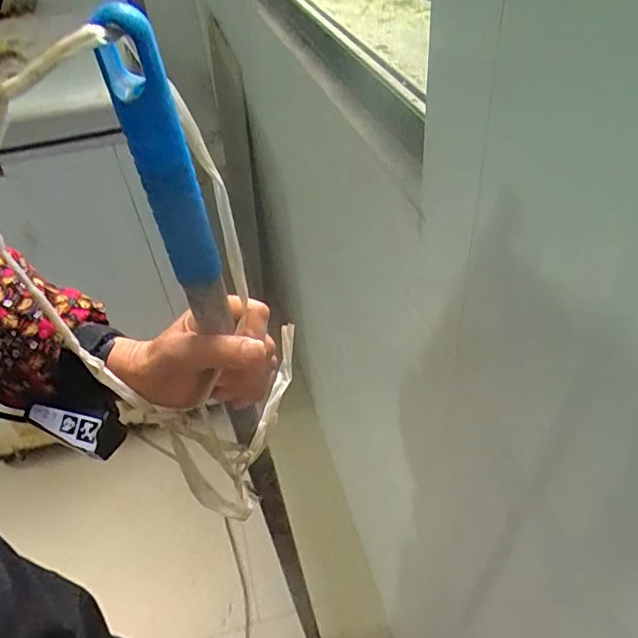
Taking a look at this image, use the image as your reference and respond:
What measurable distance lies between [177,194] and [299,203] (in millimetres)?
841

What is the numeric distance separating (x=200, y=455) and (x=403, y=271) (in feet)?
2.150

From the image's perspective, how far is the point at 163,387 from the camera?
0.376m

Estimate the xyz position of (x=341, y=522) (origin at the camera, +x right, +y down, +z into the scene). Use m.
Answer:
(0.051, 0.472, 1.222)

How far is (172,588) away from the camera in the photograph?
1.268 meters

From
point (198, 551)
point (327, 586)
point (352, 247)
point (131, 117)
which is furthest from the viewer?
point (198, 551)

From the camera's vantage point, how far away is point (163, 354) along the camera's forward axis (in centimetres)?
35.1

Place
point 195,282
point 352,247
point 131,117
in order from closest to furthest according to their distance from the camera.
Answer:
point 131,117 → point 195,282 → point 352,247

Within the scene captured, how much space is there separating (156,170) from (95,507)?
1400mm

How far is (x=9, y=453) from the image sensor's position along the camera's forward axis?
4.582ft

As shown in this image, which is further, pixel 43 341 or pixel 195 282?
pixel 43 341

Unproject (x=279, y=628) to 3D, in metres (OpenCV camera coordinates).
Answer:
(-0.082, 0.650, 1.106)

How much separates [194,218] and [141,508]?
51.62 inches

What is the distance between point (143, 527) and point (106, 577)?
0.139m

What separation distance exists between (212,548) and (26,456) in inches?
22.52

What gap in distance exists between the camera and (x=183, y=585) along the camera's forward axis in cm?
126.5

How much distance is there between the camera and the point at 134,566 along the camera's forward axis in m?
1.322

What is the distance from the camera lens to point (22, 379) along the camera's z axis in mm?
379

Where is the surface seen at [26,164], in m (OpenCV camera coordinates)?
(-0.530, -0.280, 0.964)

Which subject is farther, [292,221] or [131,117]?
[292,221]

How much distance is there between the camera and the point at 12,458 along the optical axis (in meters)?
1.409

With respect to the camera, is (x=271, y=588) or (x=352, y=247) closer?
(x=352, y=247)

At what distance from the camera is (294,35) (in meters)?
0.797
